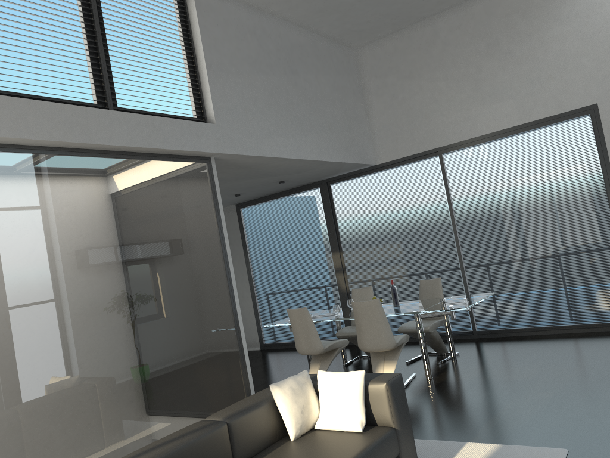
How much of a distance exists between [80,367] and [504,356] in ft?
14.8

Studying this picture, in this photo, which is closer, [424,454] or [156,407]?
[424,454]

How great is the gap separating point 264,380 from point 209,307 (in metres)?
2.37

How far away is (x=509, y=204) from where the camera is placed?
6925 millimetres

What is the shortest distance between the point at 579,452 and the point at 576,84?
4.64m

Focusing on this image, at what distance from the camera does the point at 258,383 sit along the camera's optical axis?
22.7 ft

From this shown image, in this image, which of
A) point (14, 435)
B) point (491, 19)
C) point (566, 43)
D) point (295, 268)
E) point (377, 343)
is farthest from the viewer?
point (295, 268)

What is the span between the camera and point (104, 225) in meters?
4.31

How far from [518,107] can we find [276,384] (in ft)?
16.8

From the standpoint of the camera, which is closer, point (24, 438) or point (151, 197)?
point (24, 438)

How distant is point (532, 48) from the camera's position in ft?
21.8

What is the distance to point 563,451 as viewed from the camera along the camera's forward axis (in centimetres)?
339

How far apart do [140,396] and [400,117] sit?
5.32 m

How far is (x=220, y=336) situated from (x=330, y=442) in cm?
215

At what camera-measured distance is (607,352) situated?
17.9 ft

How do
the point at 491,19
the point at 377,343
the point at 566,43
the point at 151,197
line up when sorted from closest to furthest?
the point at 151,197, the point at 377,343, the point at 566,43, the point at 491,19

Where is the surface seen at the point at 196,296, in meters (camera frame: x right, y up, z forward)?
(-1.01, -0.63, 4.95)

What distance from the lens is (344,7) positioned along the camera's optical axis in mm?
6607

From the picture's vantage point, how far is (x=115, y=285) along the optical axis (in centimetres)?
429

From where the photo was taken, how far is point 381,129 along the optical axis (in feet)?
26.0

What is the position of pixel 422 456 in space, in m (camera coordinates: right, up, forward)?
(0.82, -1.59, 3.70)

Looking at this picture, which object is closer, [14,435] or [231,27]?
[14,435]

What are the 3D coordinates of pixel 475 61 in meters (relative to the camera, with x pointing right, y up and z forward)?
(2.28, 2.24, 7.06)
